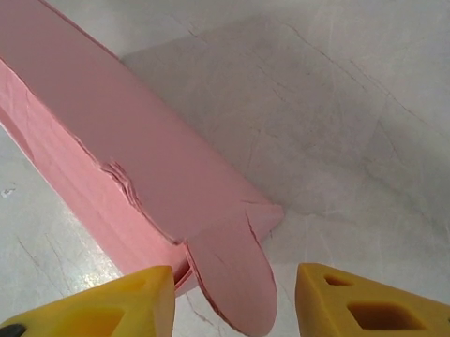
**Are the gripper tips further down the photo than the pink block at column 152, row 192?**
Yes.

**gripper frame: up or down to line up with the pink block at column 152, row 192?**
Up.

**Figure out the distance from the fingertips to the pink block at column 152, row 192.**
About 3.2 cm.

